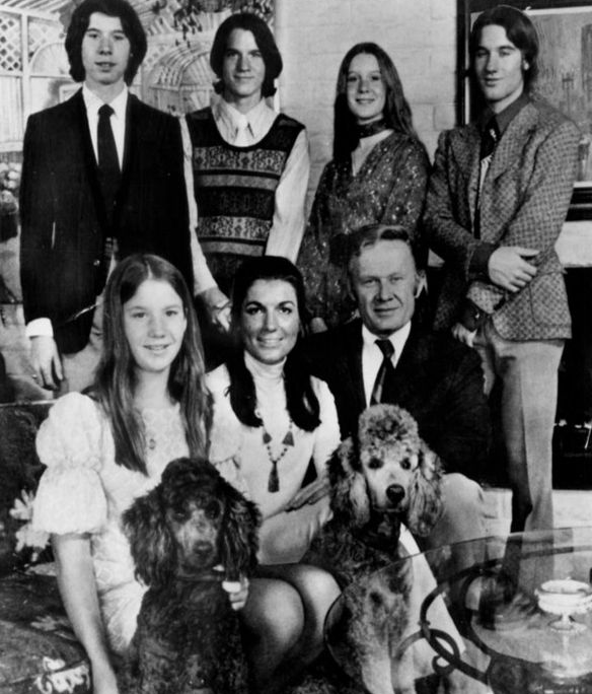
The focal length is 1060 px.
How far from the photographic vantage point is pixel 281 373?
286 centimetres

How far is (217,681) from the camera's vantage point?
2.73 meters

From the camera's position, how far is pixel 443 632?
248 centimetres

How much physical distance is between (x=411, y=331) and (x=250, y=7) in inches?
38.2

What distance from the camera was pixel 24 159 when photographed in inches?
116

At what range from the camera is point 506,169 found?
9.18ft

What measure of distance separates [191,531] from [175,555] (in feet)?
0.24

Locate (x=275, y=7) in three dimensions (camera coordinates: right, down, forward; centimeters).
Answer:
(-6, -91, 286)

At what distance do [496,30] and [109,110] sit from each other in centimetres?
106

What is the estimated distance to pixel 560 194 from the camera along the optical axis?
2766mm

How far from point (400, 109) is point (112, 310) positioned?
937 millimetres

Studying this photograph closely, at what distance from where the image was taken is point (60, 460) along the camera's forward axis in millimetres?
2785

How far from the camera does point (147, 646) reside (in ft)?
8.89

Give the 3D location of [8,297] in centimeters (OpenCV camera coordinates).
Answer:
(-80, -14, 297)

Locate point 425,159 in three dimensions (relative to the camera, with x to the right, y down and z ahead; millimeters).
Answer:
(342, -495, 2817)

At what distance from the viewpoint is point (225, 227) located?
9.49 feet

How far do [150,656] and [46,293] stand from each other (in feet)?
3.34

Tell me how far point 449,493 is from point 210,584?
667 millimetres
